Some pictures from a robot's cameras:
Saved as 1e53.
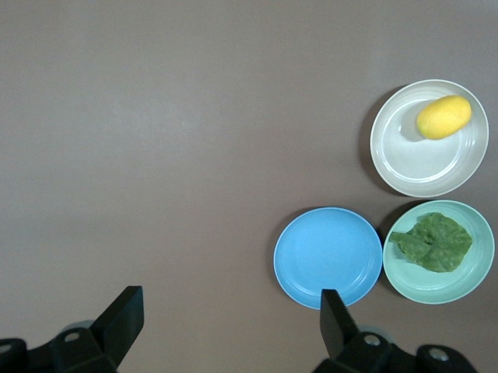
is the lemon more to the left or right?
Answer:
right
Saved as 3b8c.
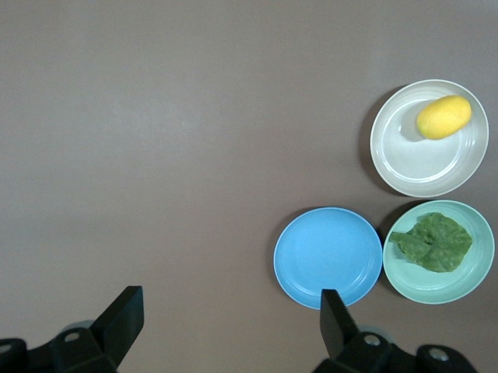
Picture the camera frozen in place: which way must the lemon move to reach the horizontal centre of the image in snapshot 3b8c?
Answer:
left
